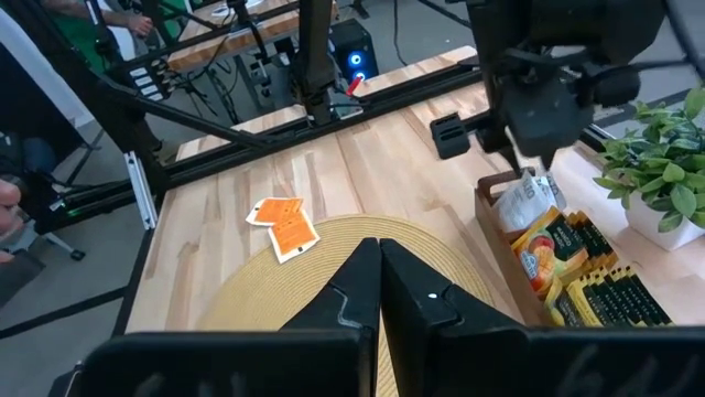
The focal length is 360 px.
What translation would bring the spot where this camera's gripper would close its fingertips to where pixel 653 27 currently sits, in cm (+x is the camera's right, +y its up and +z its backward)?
(20.2, 13.6, -13.8)

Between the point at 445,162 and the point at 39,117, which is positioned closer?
the point at 445,162

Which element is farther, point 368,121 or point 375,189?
point 368,121

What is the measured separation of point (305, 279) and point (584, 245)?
32.7 cm

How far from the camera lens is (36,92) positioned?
9.614 feet

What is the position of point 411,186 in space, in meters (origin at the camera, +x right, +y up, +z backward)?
(0.097, 0.014, -0.567)

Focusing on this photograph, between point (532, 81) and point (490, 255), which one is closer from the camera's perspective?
point (532, 81)

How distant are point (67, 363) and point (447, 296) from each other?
81.64 inches

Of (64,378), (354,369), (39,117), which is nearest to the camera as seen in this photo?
(354,369)

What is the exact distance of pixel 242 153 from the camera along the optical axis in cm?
74.9

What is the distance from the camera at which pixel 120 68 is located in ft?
5.23

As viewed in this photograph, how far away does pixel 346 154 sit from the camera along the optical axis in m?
0.68

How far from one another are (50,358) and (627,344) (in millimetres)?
2210

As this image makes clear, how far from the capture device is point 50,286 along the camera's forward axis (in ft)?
6.49

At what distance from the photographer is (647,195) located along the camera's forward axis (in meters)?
0.34

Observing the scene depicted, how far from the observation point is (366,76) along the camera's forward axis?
7.739 ft

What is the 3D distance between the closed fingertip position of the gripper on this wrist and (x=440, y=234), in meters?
0.39

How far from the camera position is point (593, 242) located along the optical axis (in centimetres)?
34.4

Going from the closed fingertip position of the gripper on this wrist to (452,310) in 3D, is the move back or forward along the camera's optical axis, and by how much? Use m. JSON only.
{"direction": "back", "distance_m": 0.045}

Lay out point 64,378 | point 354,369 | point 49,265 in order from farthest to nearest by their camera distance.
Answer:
1. point 49,265
2. point 64,378
3. point 354,369

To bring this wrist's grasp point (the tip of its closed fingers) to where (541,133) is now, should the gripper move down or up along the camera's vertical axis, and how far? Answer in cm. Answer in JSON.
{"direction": "up", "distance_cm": 6.8}

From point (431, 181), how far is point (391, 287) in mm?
494

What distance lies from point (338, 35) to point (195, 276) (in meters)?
2.09

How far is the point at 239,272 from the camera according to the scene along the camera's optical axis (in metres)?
0.53

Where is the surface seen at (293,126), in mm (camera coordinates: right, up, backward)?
(-122, 151, -778)

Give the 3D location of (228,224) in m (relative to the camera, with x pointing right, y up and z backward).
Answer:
(-0.209, -0.050, -0.616)

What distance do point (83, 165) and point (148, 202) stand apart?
301.8cm
